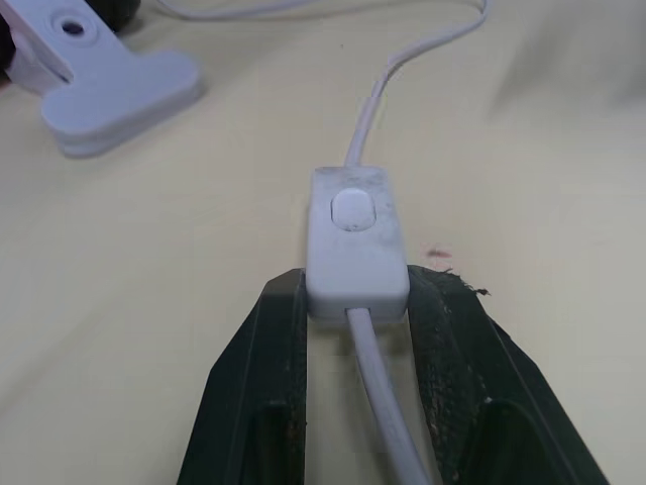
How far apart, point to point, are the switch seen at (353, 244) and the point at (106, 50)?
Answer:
6.2 inches
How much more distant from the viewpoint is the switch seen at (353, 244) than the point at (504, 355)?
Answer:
1.2 inches
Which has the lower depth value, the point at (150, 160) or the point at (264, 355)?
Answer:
the point at (264, 355)
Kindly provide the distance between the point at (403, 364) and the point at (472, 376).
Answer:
1.3 inches
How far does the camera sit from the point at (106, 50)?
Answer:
6.9 inches
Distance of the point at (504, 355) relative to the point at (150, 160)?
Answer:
5.8 inches
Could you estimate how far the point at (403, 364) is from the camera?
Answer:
3.6 inches
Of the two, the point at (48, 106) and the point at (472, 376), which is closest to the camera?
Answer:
the point at (472, 376)
